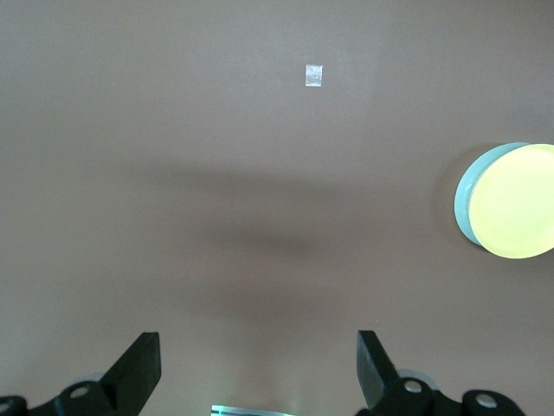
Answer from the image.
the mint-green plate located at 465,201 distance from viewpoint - 20.7 inches
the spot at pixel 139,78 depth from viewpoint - 19.4 inches
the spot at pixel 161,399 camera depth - 26.3 inches
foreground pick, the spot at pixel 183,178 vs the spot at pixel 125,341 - the spot at pixel 183,178
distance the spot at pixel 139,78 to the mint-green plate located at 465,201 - 21.0 inches
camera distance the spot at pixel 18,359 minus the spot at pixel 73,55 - 6.1 inches
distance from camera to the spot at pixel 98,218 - 21.9 inches
